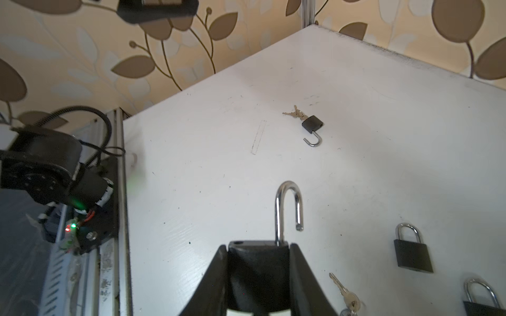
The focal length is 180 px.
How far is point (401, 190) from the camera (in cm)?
26.5
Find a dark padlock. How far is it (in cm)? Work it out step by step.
Pixel: (412, 252)
Opposite edges: (396, 253), (426, 245)
Size in the image = sqrt((426 - 396)^2 + (253 - 245)^2) = 31 px
True size: about 3.7 cm
Distance from the camera = focal length * true size / size in the image = 180 * 3.7 / 31 = 21.5 cm
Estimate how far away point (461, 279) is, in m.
0.199
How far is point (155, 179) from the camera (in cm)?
36.8
